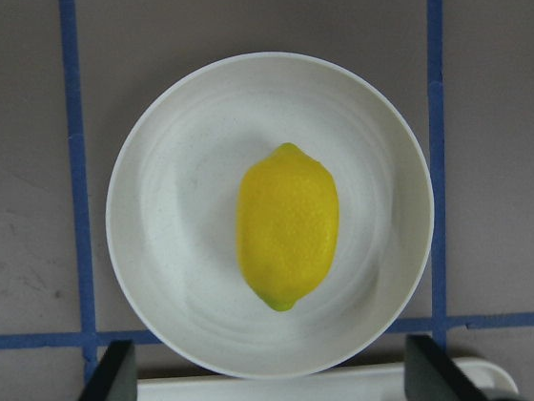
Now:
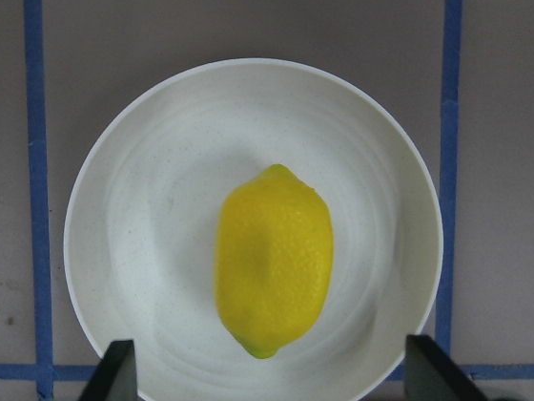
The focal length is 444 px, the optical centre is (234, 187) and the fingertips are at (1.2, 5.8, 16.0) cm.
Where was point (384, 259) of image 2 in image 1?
[384, 224]
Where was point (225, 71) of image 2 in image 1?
[238, 65]
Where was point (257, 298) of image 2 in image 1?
[276, 255]
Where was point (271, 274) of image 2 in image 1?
[287, 234]
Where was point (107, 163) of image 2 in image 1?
[139, 151]
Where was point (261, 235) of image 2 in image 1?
[277, 201]
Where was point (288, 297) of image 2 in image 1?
[302, 253]
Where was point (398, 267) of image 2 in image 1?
[396, 231]
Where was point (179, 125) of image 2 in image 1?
[200, 114]
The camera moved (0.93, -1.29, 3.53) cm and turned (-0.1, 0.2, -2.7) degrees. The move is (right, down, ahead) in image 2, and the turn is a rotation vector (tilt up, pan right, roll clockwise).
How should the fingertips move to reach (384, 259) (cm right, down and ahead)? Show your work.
Same point in image 1: (384, 224)
Lens distortion: small
Without the rotation = (384, 224) rotated by (0.1, -0.2, 2.7) degrees = (380, 230)
Disparity in y = 230 - 259 = -29 px
Pixels from centre = 230 - 187 = 43 px
Depth = (focal length × move down - pixels from centre × move ahead) / disparity = (444 × (-1.29) - 43 × 3.53) / (-29) = (-572.76 - 151.79) / (-29) = -724.55 / (-29) = 25.0 cm
Right of the camera = (x - centre x) × depth / focal length = (384 - 234) × 25.0 / 444 = 8.4 cm
Down from the camera = (y - centre y) × depth / focal length = (259 - 187) × 25.0 / 444 = 4.1 cm
From the fingertips = (right, down, depth) - fingertips = (8.4, 4.1, 25.0) - (1.2, 5.8, 16.0) = (7.2, -1.7, 9.0) cm
Would closing now pinch that exact spot? no
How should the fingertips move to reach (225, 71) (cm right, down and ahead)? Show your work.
Same point in image 1: (238, 65)
Lens distortion: small
Without the rotation = (238, 65) rotated by (0.1, -0.2, 2.7) degrees = (242, 64)
Disparity in x = 242 - 225 = 17 px
Pixels from centre = 242 - 234 = 8 px
Depth = (focal length × move right - pixels from centre × move ahead) / disparity = (444 × 0.93 - 8 × 3.53) / 17 = (412.92 - 28.24) / 17 = 384.68 / 17 = 22.6 cm
Right of the camera = (x - centre x) × depth / focal length = (225 - 234) × 22.6 / 444 = -0.5 cm
Down from the camera = (y - centre y) × depth / focal length = (71 - 187) × 22.6 / 444 = -5.9 cm
From the fingertips = (right, down, depth) - fingertips = (-0.5, -5.9, 22.6) - (1.2, 5.8, 16.0) = (-1.7, -11.7, 6.6) cm
Would closing now pinch that exact spot? no
